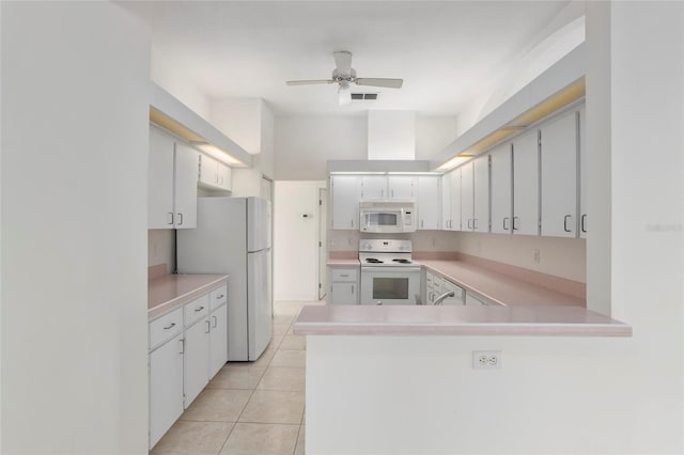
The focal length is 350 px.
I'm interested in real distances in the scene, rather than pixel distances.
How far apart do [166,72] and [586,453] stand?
4.04m

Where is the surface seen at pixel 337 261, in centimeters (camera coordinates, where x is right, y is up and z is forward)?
(-7, -48, 501)

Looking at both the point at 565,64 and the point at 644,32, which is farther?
the point at 565,64

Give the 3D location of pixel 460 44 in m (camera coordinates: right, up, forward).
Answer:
(1.01, 1.57, 3.01)

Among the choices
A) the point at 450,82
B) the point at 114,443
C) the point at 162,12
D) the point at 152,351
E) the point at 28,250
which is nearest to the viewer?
the point at 28,250

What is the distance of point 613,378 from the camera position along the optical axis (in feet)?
4.69

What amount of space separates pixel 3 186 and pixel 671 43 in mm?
2596

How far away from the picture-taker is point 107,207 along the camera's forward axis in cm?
164

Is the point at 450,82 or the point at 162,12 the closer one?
the point at 162,12

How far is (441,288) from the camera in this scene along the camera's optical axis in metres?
3.75

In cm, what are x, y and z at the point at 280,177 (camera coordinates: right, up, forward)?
(-91, 74, 521)

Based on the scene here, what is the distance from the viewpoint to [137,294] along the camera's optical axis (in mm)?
1838

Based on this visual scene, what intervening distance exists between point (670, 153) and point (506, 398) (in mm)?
1218

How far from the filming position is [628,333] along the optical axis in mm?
1377

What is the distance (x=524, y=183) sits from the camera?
2.59 m

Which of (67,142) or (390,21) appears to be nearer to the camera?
(67,142)

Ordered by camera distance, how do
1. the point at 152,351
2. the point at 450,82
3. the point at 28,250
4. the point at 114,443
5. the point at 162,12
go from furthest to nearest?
the point at 450,82, the point at 162,12, the point at 152,351, the point at 114,443, the point at 28,250

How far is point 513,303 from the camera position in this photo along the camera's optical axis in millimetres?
2330

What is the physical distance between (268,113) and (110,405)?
3.97 metres

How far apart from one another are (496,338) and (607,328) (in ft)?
1.37

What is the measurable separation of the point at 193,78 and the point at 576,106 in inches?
140

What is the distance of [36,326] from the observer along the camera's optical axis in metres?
1.29

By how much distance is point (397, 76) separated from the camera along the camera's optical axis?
3705mm
